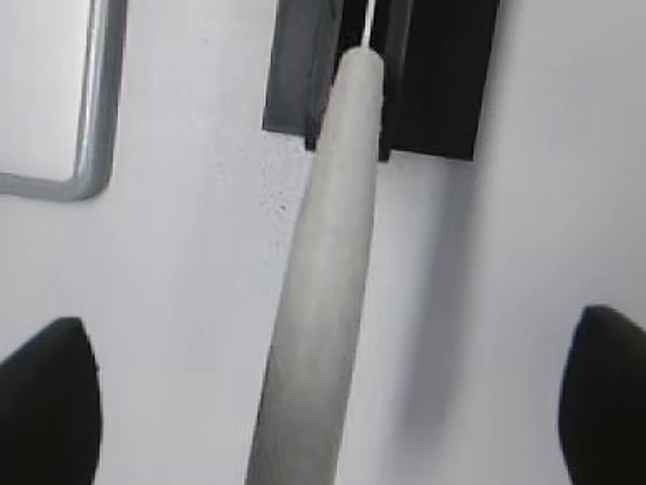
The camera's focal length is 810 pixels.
**Question:** Measure the spot at (77, 146) to the handle at (324, 256), straight line. (Unit: cm) Use a full sentence.
**Answer:** The estimated distance from the handle at (324, 256) to the spot at (77, 146) is 17 centimeters.

**Question:** What's the depth of the spot at (123, 55) in this frame, in cm? Use a full sentence.
**Answer:** Looking through the camera, the spot at (123, 55) is about 31 centimeters away.

**Question:** What's the depth to the handle at (324, 256), in cm? Use a full sentence.
**Answer:** The estimated depth of the handle at (324, 256) from the camera is 16 centimeters.

**Question:** Tell me the distance from the viewpoint to the spot at (513, 407). (Unit: cm) Use a full sentence.
**Answer:** In this image, the depth of the spot at (513, 407) is roughly 31 centimeters.

